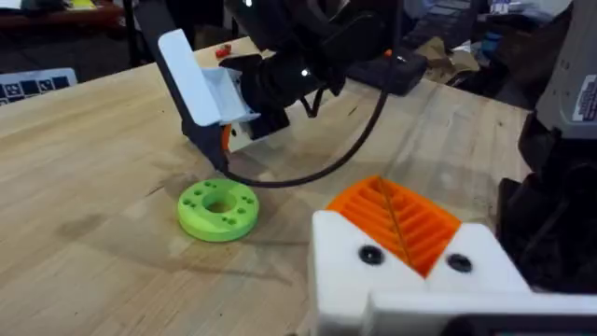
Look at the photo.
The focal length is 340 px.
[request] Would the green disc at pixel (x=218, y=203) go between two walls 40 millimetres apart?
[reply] no
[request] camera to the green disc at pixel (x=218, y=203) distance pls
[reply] 39.9 centimetres
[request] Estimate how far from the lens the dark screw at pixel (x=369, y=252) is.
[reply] 11.4 centimetres
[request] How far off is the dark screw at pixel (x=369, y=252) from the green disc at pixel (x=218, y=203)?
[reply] 30.8 centimetres
